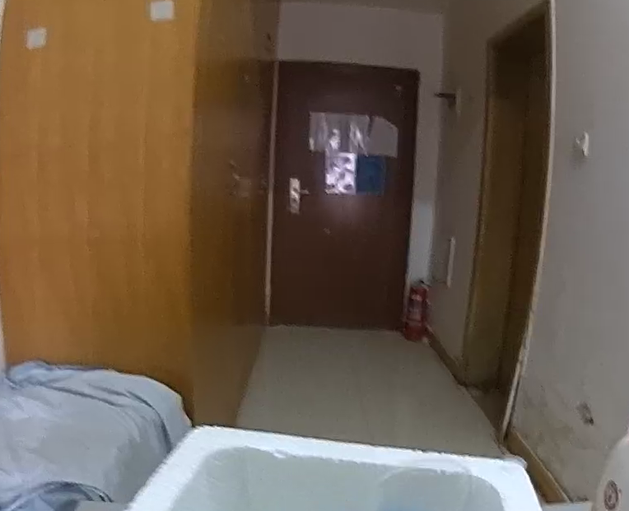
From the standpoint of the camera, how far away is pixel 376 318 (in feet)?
12.800

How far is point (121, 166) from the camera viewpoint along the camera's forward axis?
4.075ft

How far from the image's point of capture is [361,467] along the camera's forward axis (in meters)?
0.232

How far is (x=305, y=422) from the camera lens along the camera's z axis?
2.254 meters

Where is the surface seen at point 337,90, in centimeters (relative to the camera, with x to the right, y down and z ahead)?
(17.3, -126.6, 371.4)

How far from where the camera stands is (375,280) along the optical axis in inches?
152.51

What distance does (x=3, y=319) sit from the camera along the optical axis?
128.3 cm

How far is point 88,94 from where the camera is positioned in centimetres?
121.5

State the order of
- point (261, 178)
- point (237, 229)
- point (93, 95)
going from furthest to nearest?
point (261, 178) → point (237, 229) → point (93, 95)

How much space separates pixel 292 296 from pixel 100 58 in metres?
2.834

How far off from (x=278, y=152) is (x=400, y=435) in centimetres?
233.9

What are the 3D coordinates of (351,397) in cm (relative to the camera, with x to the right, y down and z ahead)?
(19.8, 73.9, 256.4)

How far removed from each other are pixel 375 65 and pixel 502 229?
1.740m

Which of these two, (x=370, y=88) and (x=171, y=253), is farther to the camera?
(x=370, y=88)

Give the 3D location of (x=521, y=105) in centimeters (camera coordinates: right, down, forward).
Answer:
(111.4, -89.4, 258.4)

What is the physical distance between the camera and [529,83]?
2.447 m

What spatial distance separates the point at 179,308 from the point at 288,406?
4.267 feet

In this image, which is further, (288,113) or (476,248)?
(288,113)

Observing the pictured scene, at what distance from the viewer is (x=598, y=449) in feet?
4.490

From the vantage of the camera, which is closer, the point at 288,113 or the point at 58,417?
the point at 58,417

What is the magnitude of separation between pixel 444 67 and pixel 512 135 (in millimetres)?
1255

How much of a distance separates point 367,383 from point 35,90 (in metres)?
2.255

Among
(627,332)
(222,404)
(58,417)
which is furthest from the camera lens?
(222,404)
